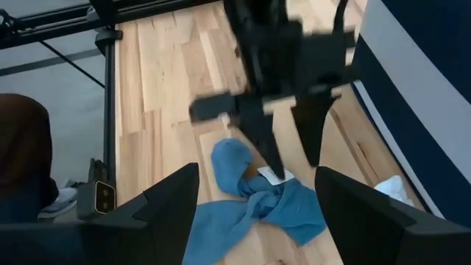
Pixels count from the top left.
Prompt: With the wrist camera held in place, toward which side should the navy striped fabric bin located at (x=411, y=59) be moved to centre it horizontally in the image?
Options: left | right
Response: left

Prompt: In the image, is the blue garment located at (x=282, y=205) down or up with respect to the navy striped fabric bin located at (x=411, y=59)?
Options: down | up
Response: down

Prompt: For the navy striped fabric bin located at (x=411, y=59), the stationary target, which direction must the blue garment located at (x=282, y=205) be moved horizontally in the image?
Options: right | left
Response: right

